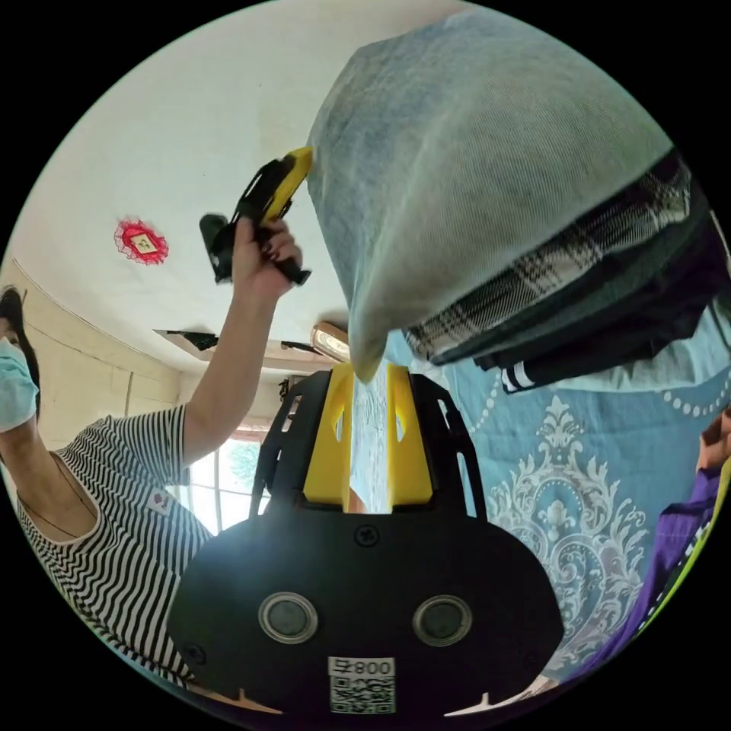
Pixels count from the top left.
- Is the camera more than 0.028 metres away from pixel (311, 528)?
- yes
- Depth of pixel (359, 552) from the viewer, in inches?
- about 1.6 inches
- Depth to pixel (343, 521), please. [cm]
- about 4.7 centimetres
